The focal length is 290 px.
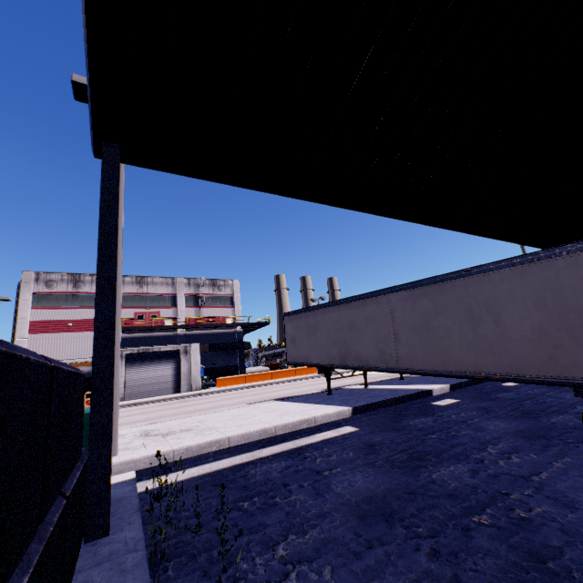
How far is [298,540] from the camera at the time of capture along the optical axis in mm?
3826

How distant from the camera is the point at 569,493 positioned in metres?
4.36

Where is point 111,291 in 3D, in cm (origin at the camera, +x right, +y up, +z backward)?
(-261, 1, -422)

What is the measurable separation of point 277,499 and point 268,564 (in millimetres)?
1477

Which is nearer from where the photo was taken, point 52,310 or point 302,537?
point 302,537

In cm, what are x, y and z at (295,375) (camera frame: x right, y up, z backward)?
(51, -1043, -3609)

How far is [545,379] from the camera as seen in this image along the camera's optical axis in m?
6.20

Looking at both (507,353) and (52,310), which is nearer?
(507,353)

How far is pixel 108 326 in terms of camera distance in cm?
409

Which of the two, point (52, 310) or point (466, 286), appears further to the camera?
point (52, 310)

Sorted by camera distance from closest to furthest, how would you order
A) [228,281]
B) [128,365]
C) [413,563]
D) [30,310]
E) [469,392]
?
[413,563] < [469,392] < [128,365] < [30,310] < [228,281]

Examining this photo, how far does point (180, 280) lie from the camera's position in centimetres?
4031

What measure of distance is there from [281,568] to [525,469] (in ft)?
15.3

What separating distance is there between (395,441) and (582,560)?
13.7ft

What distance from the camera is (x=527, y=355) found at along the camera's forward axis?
255 inches

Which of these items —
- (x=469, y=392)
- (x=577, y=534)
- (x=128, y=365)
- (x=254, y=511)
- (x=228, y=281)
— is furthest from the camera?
(x=228, y=281)

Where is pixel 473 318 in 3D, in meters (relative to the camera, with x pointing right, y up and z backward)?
(4.68, -0.69, -7.50)

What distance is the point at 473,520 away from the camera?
393 cm

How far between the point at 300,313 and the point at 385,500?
10.6 meters

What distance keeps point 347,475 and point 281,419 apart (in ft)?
10.4

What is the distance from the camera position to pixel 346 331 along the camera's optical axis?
11758 mm

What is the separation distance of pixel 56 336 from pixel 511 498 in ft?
133

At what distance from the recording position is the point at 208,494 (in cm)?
530
